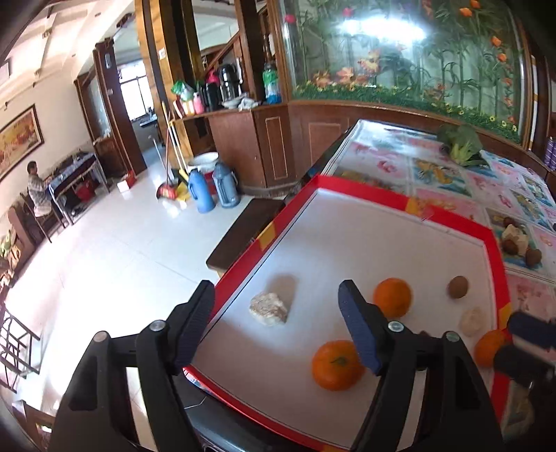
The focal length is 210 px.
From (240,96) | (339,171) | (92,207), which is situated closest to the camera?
(339,171)

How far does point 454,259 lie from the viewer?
17.0 cm

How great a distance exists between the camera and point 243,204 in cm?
163.3

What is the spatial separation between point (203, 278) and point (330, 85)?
1.383 metres

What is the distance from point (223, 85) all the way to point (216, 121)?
0.333 metres

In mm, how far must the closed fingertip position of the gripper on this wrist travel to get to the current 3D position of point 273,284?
49

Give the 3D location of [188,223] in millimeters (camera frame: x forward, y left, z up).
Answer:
(1555, 672, 44)

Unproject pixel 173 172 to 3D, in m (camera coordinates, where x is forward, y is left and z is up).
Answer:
(1.978, 1.051, 0.587)

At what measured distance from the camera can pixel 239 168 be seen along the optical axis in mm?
1567

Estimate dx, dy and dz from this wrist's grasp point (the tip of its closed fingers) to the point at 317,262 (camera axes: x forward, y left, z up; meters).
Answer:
(0.061, -0.038, 0.004)

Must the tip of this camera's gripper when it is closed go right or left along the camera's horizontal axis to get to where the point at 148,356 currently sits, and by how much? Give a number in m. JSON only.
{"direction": "left", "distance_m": 0.043}

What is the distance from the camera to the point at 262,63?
1.158 metres

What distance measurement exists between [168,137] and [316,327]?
2.044m

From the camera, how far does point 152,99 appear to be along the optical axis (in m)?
1.534

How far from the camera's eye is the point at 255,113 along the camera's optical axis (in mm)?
1223

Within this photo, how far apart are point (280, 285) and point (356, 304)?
0.097 m

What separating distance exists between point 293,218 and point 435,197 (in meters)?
0.232

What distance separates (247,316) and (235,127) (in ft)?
4.693

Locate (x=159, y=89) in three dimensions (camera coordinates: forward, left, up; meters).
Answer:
(1.419, 1.056, 1.266)

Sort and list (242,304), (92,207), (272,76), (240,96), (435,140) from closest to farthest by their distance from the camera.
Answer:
(242,304) → (435,140) → (272,76) → (240,96) → (92,207)

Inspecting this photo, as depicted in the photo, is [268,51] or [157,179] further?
[157,179]

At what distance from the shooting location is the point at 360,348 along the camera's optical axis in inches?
2.91

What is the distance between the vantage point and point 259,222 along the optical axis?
2.247 ft

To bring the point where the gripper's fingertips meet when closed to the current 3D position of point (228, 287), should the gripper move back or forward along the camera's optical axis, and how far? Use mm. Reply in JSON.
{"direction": "forward", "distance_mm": 31}

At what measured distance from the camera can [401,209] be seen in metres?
0.226

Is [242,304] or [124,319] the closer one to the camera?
[242,304]

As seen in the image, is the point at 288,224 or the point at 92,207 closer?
the point at 288,224
